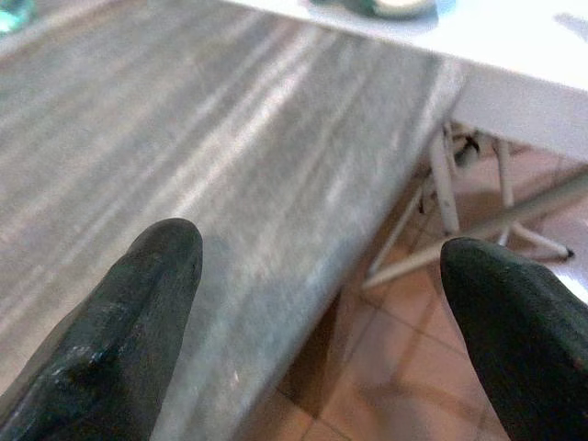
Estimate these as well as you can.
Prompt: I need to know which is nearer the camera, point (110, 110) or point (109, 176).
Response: point (109, 176)

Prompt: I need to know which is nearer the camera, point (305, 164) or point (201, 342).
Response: point (201, 342)

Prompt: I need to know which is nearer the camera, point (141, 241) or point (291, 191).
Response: point (141, 241)

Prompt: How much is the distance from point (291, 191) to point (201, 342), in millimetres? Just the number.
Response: 60

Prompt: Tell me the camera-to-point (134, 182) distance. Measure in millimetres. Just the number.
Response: 135

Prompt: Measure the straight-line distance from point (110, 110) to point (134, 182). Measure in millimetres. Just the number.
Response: 51

